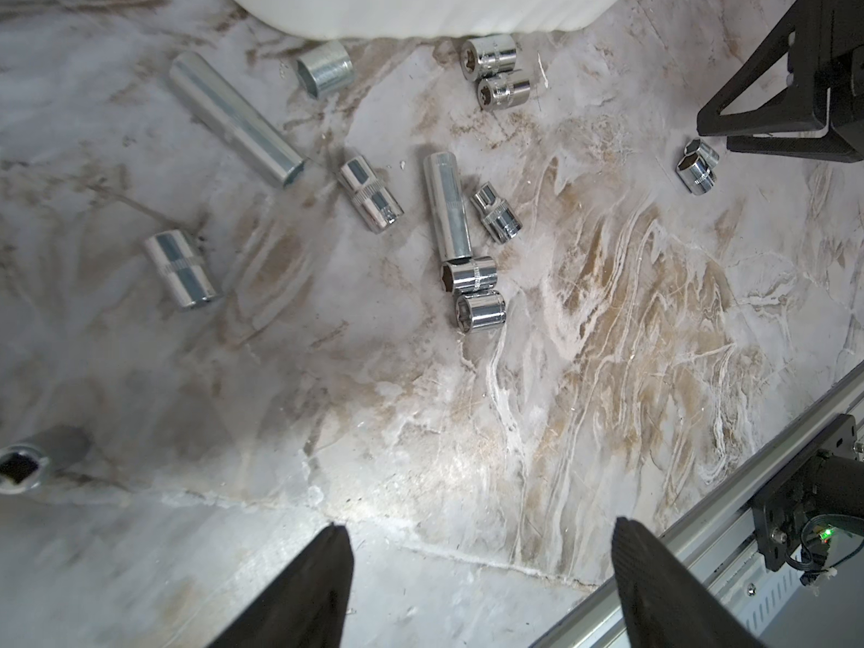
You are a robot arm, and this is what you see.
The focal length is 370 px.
The short socket at column 498, row 218 is the target. How far do I shift sideways and vertically to align? Measure in m.
Slide 0.008m right and 0.051m up.

Please estimate how far the short socket at column 498, row 218 lies ahead of the gripper tips along its pointing axis. Measure in m.
0.133m in the pointing direction.

distance gripper fingertips→the long socket at column 199, row 86? Measure in m.
0.172m, roughly.

